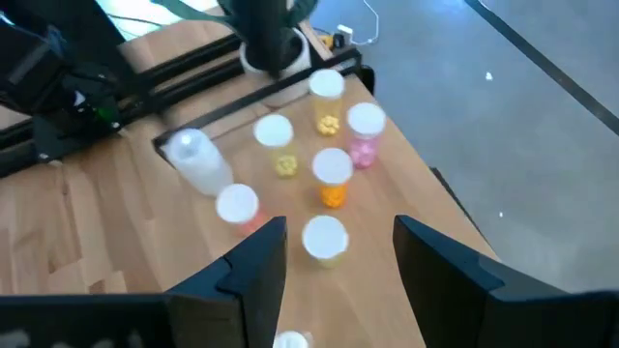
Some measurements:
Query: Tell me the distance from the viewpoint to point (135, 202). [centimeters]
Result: 43.7 centimeters.
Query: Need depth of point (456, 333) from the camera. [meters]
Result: 0.068 meters.
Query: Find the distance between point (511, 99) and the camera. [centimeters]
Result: 149.2 centimeters.
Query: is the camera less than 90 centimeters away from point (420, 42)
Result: No.
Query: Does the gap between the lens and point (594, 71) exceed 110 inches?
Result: No.
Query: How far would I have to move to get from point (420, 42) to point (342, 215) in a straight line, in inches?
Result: 66.9 inches.
